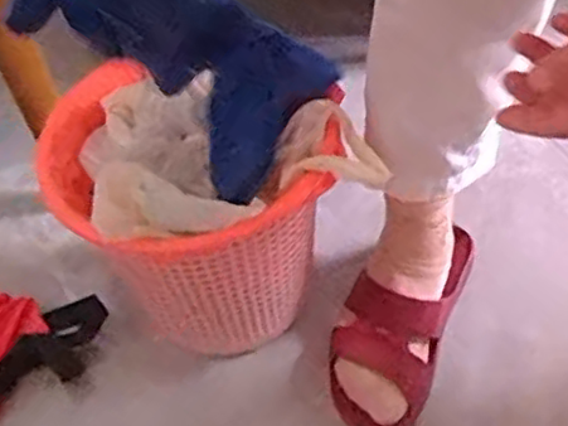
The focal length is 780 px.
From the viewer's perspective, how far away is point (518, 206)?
35.49 inches

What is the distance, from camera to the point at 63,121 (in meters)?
0.713

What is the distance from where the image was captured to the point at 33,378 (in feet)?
2.604

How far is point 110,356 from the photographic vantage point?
2.646ft

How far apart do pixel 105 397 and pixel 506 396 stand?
15.49 inches

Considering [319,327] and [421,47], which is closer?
[421,47]

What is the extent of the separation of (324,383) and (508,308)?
0.709 ft

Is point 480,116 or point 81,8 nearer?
point 81,8

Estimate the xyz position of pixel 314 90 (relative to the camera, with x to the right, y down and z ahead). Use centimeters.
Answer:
(2.7, -10.8, 67.8)

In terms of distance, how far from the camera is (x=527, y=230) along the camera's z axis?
88.6 centimetres

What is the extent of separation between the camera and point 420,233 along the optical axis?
74.3 centimetres

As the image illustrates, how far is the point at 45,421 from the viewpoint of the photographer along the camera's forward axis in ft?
2.531

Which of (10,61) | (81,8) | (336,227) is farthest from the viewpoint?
(336,227)

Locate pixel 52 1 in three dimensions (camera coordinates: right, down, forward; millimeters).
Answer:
(-143, -130, 480)

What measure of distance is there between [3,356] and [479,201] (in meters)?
0.538

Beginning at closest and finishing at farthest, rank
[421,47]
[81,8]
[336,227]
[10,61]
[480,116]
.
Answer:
[81,8]
[421,47]
[480,116]
[10,61]
[336,227]

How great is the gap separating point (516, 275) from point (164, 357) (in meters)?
0.388

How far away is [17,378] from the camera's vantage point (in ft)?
2.604

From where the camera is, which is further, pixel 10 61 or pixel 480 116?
pixel 10 61

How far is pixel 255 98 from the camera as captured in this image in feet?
2.154

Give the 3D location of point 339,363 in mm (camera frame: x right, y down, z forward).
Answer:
(54, 145, 764)

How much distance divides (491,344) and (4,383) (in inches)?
19.26

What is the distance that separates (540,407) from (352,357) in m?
0.188
